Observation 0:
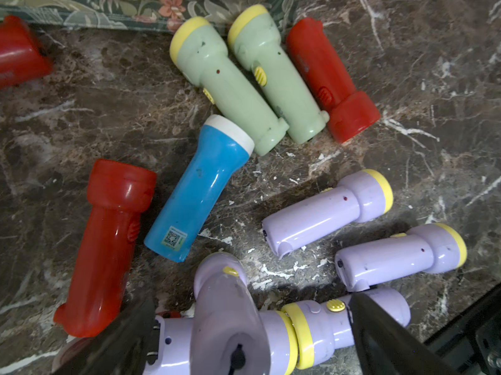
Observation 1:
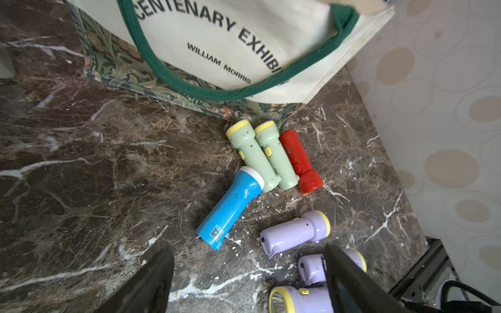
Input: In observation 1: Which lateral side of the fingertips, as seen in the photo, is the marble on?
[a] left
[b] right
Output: a
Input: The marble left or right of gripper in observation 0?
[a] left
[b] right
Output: b
